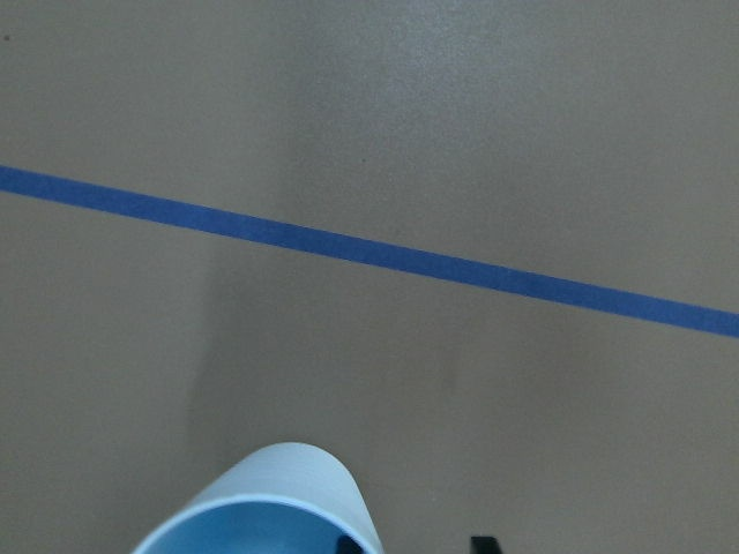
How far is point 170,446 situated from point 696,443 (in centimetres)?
21.7

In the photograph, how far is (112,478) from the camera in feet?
0.69

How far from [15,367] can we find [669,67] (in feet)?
0.97

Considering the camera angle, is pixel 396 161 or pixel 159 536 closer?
pixel 159 536

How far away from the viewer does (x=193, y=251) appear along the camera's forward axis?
214 mm

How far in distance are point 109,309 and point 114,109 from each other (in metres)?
0.08

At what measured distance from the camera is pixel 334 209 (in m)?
0.22

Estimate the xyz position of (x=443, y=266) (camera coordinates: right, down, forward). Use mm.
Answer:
(30, -4, 218)

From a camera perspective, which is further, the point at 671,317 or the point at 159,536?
the point at 671,317

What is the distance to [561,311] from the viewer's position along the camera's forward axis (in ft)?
0.72

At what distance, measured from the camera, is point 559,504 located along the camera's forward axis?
220mm

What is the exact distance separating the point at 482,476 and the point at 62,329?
179 mm

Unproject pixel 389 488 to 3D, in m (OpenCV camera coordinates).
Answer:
(0.008, 0.087, 0.217)

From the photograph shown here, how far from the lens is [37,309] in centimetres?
21.1

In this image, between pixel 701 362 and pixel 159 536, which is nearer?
pixel 159 536

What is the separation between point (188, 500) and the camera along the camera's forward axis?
21.2 centimetres

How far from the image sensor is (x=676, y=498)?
22.2 centimetres

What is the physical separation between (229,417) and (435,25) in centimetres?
18.1

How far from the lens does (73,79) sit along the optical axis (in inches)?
8.36

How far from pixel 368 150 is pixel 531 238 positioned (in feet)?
0.25

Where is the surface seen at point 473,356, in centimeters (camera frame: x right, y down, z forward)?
(4.3, 3.3, 21.9)
